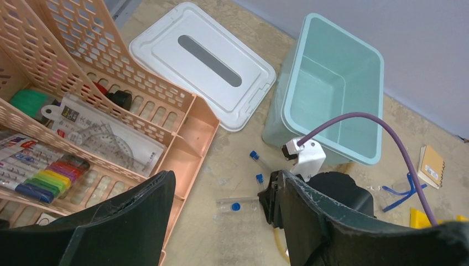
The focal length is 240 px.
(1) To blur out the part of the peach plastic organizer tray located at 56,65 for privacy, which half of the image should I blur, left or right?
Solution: left
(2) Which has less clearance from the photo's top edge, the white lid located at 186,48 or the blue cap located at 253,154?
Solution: the white lid
